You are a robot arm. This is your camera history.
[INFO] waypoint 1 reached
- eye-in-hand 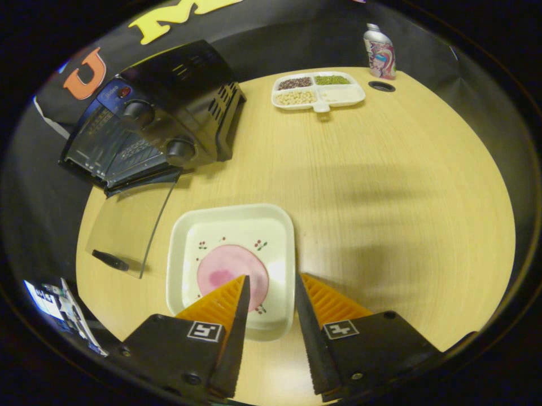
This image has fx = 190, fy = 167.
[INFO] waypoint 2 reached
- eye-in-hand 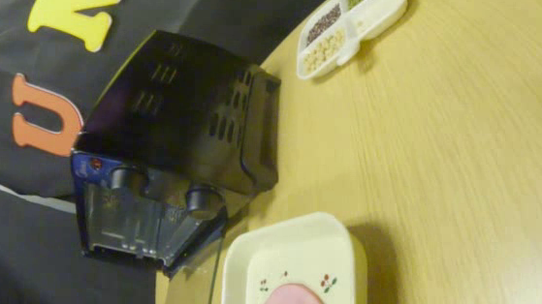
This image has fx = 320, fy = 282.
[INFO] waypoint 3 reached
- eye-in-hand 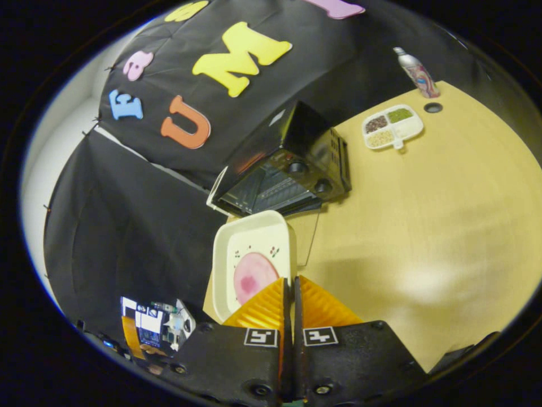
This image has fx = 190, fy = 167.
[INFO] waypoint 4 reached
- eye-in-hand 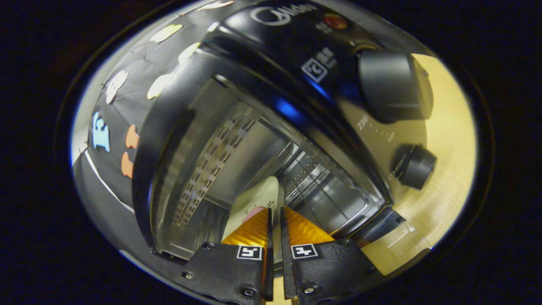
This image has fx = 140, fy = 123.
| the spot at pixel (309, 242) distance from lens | 2.8 inches |
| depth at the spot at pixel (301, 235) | 3.2 inches |
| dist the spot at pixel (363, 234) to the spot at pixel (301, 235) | 2.7 inches |
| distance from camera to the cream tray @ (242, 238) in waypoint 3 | 9.2 inches |
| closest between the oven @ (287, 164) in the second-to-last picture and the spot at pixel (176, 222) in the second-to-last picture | The oven @ (287, 164) in the second-to-last picture |
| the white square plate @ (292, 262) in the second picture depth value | 7.9 inches |
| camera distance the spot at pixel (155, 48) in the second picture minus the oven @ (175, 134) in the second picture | 2.8 inches |
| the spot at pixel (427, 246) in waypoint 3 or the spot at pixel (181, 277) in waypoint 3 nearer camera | The spot at pixel (427, 246) in waypoint 3 |
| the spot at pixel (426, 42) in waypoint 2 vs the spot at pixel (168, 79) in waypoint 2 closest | The spot at pixel (426, 42) in waypoint 2 |
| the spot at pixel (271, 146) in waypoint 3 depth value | 12.6 inches |
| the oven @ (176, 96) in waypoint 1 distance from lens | 5.7 inches |
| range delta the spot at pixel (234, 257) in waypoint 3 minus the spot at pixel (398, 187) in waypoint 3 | -2.0 inches |
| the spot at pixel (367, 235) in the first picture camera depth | 6.0 inches |
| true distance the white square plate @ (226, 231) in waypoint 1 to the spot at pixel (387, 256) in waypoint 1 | 6.7 inches |
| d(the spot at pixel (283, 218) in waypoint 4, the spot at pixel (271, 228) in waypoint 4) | 0.8 inches |
